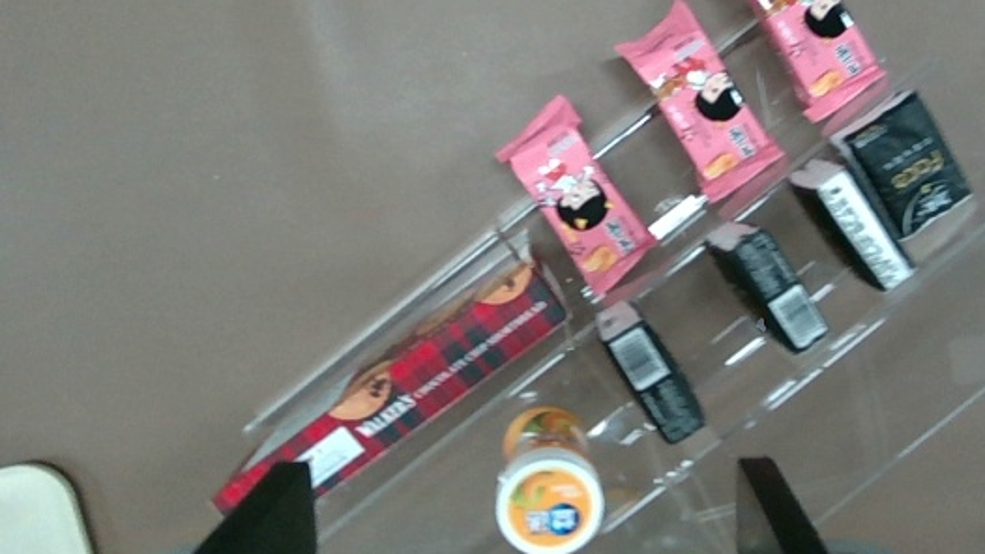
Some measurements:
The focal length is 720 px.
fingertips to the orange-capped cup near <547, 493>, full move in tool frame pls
left: 7 mm; down: 117 mm; forward: 205 mm
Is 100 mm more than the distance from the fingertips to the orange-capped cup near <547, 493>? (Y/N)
N
